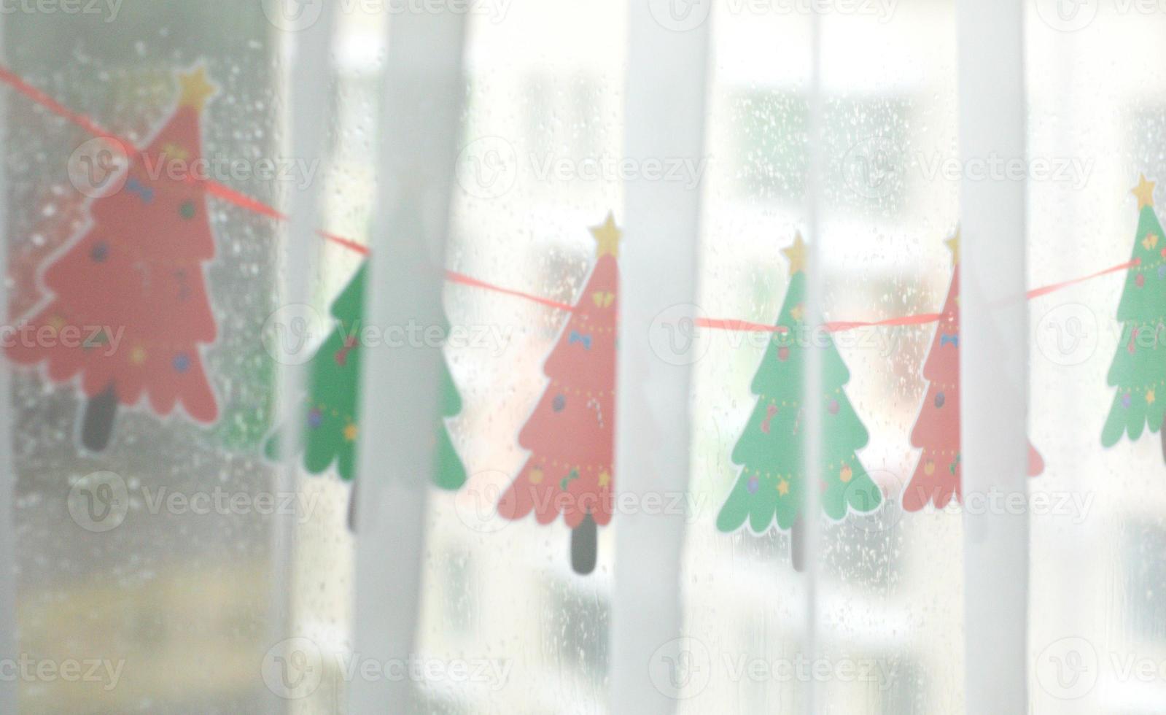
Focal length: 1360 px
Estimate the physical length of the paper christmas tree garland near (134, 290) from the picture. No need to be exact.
18 cm.
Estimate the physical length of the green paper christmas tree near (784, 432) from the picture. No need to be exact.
18 cm.
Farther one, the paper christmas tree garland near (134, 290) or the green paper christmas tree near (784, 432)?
The green paper christmas tree.
